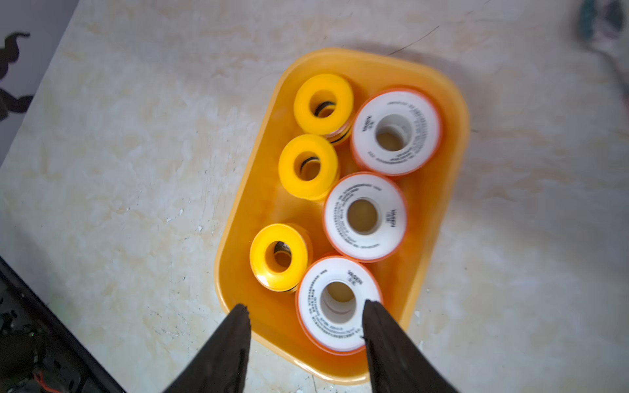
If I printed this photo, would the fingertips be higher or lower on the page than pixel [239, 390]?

higher

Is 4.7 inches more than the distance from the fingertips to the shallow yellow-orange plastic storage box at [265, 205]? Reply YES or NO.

NO

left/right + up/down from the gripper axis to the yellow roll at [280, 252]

left: 1.2 inches, down: 2.7 inches

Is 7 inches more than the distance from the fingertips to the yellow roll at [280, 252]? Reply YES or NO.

YES

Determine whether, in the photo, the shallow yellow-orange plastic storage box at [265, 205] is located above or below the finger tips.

above

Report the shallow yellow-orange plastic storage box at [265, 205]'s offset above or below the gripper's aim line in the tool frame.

down: 1.3 inches

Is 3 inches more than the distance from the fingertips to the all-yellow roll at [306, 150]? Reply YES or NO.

NO

